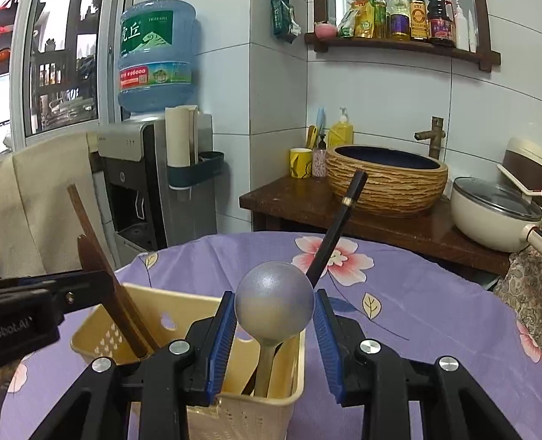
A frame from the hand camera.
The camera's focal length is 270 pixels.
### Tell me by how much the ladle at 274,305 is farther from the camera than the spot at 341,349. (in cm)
3.0 centimeters.

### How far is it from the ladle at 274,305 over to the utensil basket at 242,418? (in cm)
7.6 centimeters.

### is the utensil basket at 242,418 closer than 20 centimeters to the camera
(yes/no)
Yes.

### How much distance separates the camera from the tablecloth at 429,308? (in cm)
34.4 centimeters.

